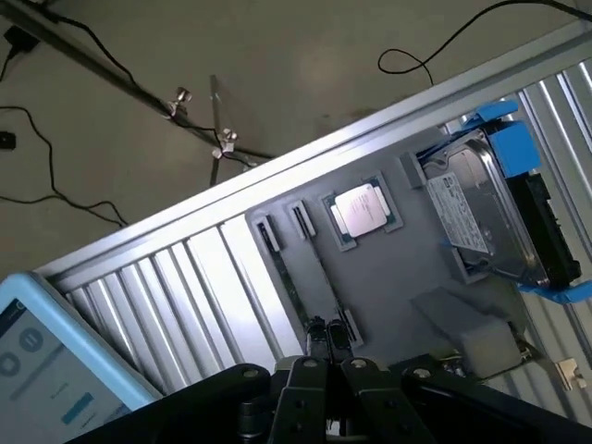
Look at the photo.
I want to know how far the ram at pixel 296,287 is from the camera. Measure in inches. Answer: 14.0
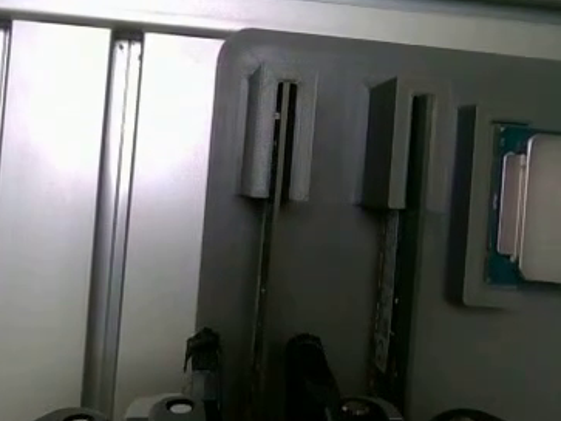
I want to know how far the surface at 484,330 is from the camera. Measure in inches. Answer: 7.5
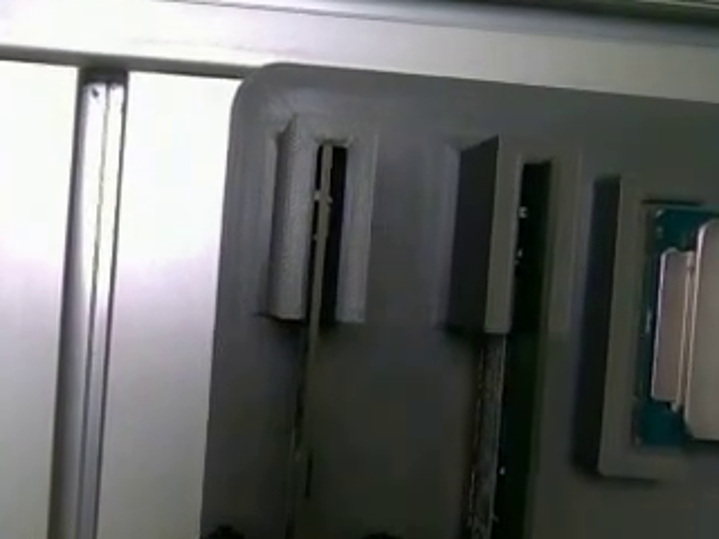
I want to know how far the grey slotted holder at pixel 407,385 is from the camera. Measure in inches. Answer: 6.9
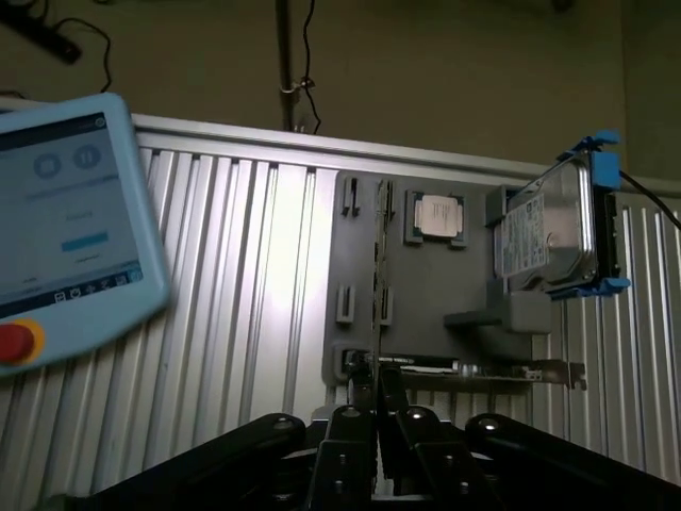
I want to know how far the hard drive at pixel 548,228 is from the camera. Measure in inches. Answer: 13.1
